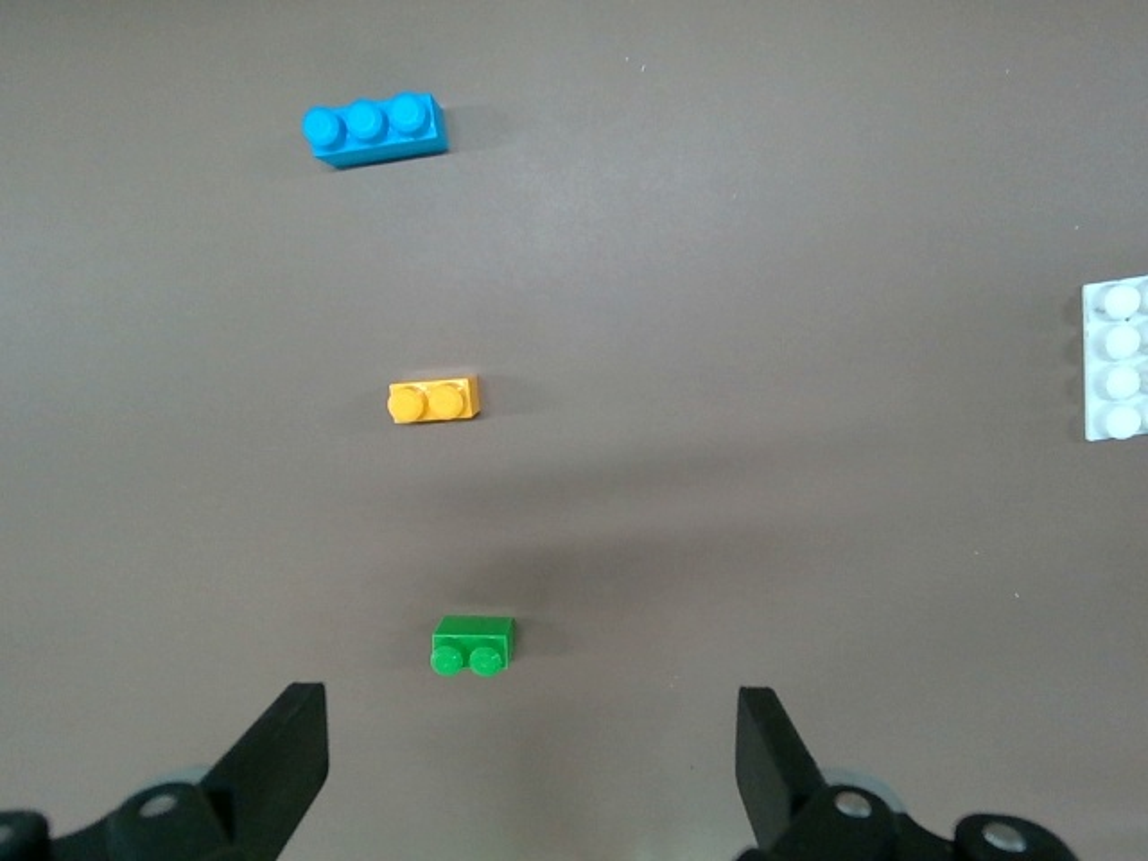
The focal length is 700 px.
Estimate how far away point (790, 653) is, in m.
0.61
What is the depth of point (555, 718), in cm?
62.9
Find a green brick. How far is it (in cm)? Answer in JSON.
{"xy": [463, 641], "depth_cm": 57.8}
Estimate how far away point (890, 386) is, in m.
0.57
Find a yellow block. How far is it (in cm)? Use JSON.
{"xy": [417, 399], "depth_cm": 53.3}
